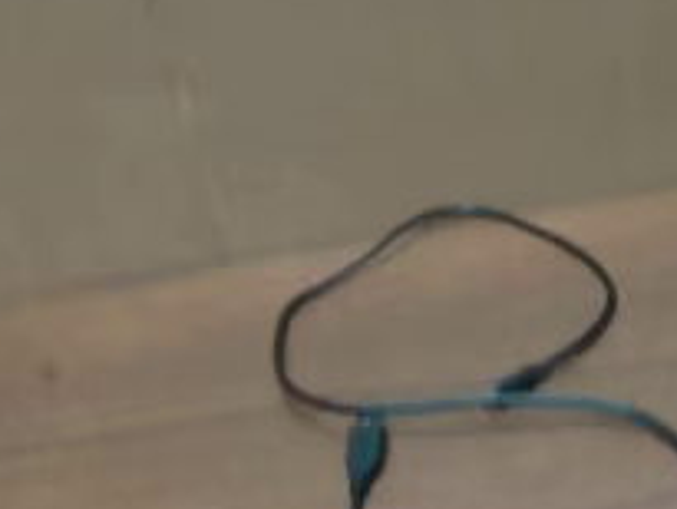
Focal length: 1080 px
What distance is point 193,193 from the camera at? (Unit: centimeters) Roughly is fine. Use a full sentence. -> Point 193,193 sits 70 centimeters from the camera.
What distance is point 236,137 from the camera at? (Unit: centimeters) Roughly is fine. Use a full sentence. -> Seen from the camera, point 236,137 lies at a depth of 68 centimeters.
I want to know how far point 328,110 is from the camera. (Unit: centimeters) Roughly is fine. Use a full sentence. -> Along the camera's viewing axis, point 328,110 is 66 centimeters out.
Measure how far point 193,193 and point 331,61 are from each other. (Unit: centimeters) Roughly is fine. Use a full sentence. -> From point 193,193 to point 331,61 it is 13 centimeters.
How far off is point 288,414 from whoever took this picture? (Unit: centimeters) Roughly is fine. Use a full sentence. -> Relative to the camera, point 288,414 sits at a depth of 56 centimeters.
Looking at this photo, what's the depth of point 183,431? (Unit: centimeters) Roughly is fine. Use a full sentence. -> The z-distance from the camera to point 183,431 is 56 centimeters.
